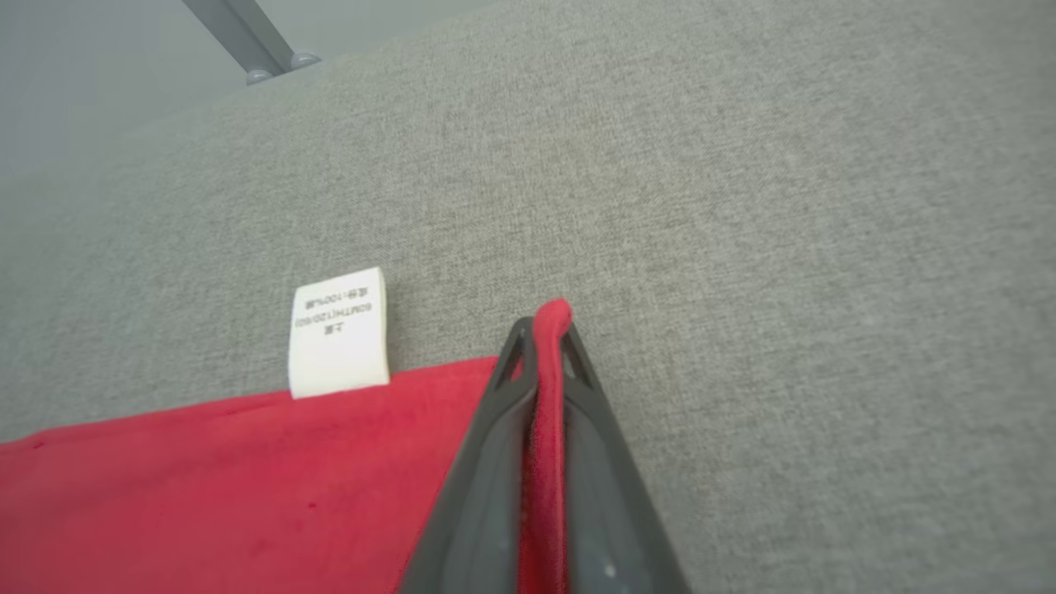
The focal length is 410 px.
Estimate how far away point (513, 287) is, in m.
0.118
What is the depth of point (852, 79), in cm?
13.0
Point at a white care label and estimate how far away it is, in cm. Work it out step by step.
Position in the image: (339, 331)
Edge pixels: (334, 278), (340, 390)
Size in the image = sqrt((340 - 334)^2 + (390 - 278)^2) = 112 px
Real size: about 3.0 cm
Depth = focal length * real size / size in the image = 410 * 3.0 / 112 = 11.0 cm
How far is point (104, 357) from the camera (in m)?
0.142
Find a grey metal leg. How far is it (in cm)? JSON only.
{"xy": [247, 41], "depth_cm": 47.1}
